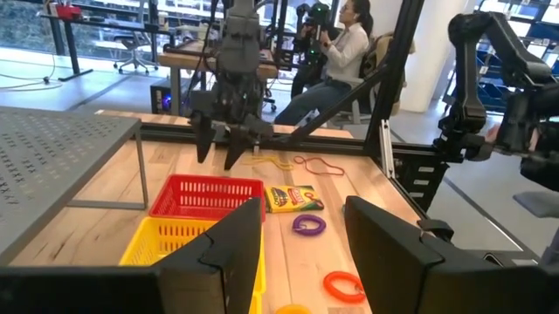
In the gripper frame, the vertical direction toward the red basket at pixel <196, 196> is down.
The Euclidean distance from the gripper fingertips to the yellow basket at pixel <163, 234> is 0.32 meters.
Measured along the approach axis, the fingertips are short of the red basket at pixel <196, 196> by 0.33 meters.
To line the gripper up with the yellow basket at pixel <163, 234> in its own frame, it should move 0.17 meters to the left and 0.16 meters down.
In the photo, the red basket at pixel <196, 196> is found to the left of the gripper.
